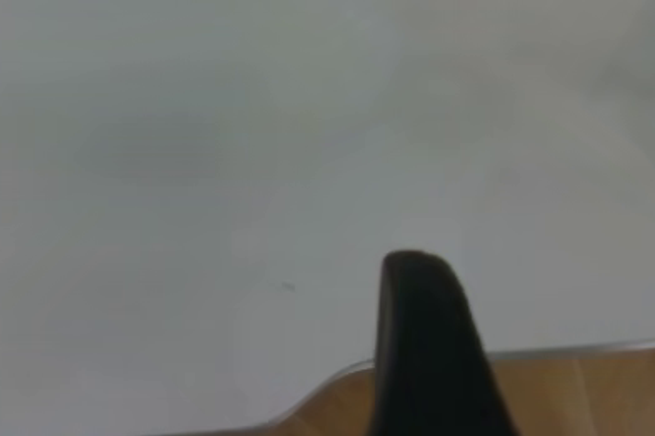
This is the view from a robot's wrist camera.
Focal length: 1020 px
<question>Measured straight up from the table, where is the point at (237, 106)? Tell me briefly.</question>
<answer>It's 0.00 m up.</answer>
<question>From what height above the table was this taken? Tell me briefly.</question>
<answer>It's 0.47 m up.</answer>
